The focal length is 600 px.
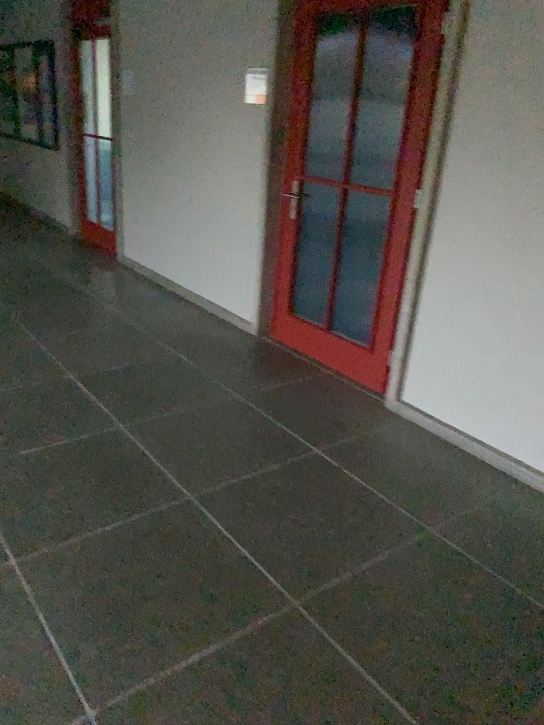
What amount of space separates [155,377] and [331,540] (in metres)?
1.61

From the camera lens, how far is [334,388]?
137 inches

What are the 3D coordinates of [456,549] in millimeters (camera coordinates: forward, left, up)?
(2236, -689, -725)

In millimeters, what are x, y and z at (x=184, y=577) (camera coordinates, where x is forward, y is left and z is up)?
(2020, 291, -750)

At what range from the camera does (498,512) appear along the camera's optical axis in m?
2.47

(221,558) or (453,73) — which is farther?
(453,73)

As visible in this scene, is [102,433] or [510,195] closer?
[510,195]

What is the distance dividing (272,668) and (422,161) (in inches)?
90.0

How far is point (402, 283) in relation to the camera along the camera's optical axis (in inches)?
121

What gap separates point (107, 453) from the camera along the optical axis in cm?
269

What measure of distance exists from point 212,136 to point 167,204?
834 mm

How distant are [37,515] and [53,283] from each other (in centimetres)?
311

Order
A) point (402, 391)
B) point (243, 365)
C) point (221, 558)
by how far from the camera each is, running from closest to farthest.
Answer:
point (221, 558) → point (402, 391) → point (243, 365)

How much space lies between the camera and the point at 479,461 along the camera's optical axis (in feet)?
9.30

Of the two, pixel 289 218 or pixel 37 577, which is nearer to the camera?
pixel 37 577

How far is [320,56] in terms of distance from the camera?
4.34m

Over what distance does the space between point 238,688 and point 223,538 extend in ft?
2.07

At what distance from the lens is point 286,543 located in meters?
2.22

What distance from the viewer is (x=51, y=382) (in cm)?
329

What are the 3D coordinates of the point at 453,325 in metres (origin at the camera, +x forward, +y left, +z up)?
(2.91, -0.88, 0.14)

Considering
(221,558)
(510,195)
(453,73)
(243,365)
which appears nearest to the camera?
(221,558)

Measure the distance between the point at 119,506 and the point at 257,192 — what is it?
2.41 meters

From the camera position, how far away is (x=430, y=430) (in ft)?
10.1
